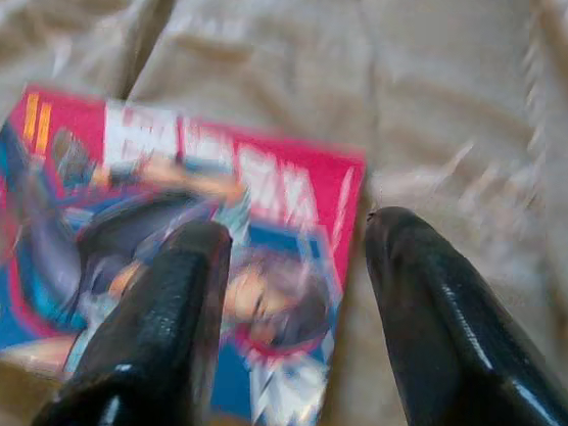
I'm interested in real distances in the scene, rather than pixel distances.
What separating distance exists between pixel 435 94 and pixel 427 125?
2.3cm

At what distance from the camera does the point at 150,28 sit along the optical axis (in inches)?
10.42

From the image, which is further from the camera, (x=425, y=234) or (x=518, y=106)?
(x=518, y=106)

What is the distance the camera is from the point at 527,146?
0.751ft

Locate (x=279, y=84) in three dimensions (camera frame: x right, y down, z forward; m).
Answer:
(-0.003, -0.079, 0.255)

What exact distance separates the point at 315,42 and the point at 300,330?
7.20 inches

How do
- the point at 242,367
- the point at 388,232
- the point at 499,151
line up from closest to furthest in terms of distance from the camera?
the point at 388,232 → the point at 242,367 → the point at 499,151

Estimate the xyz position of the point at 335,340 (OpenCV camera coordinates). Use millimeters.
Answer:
(25, 63, 202)

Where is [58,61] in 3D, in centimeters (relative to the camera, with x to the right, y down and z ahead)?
(-13.9, -9.3, 25.2)

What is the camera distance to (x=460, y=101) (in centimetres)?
25.1

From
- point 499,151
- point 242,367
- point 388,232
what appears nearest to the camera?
point 388,232

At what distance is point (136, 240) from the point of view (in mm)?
211

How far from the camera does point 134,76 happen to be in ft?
0.82

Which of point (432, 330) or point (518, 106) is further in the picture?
point (518, 106)

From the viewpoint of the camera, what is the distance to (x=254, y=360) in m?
0.19

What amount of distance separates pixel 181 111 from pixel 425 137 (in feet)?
0.48

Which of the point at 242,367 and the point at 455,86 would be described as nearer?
the point at 242,367

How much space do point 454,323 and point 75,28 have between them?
0.29 metres

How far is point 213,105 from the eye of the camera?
0.808 ft

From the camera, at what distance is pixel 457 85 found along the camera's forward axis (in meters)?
0.26

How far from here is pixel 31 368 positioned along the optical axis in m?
0.19

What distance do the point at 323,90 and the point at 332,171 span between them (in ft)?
0.18
